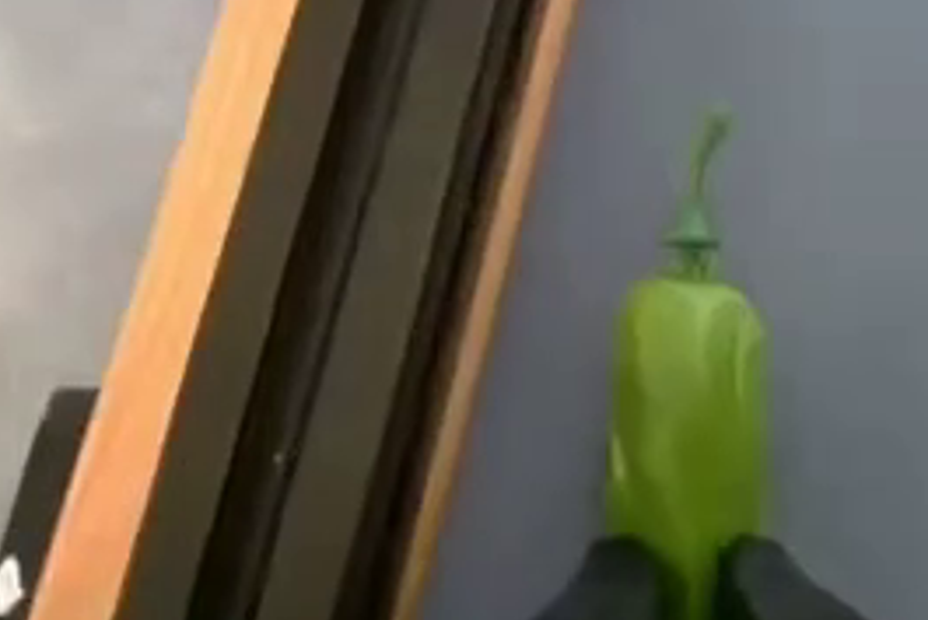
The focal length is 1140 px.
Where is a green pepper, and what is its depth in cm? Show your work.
Position in the image: (691, 327)
Edge pixels: (607, 488), (765, 488)
Span in pixels = 765 - 607 = 158 px
Real span ≈ 1.4 cm
Depth = focal length · real span / span in pixels = 1140 · 1.4 / 158 = 10.1 cm
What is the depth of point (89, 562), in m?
0.085
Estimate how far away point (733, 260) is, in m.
0.108
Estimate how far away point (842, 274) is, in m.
0.107
